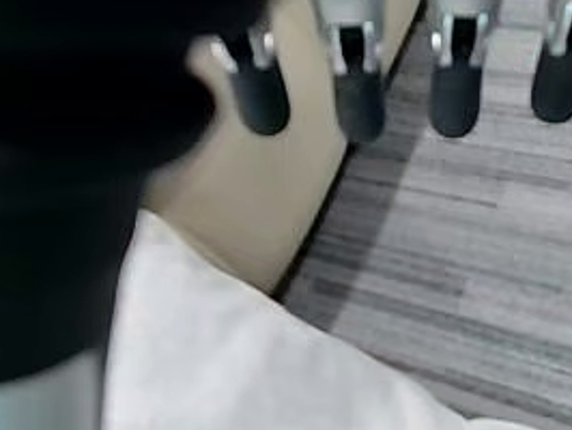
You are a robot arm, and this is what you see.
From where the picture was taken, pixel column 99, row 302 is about 0.07 meters away.
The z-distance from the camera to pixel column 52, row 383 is 0.07 meters.
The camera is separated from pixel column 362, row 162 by 0.71 meters.
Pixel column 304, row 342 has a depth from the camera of 0.40 meters.
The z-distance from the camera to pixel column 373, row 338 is 0.60 meters.
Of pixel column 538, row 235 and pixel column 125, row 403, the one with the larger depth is pixel column 538, row 235.
